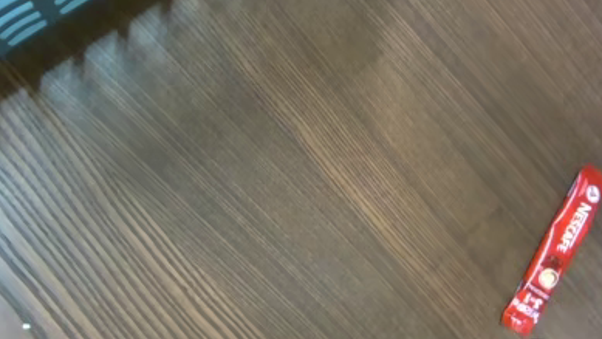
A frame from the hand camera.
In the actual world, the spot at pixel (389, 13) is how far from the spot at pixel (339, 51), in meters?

0.054 meters.

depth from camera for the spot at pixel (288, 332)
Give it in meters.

0.386 meters.

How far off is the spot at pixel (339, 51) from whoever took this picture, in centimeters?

40.3 centimeters.

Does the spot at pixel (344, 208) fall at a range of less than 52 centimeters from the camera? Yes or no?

Yes.

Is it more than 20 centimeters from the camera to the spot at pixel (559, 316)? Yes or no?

Yes.

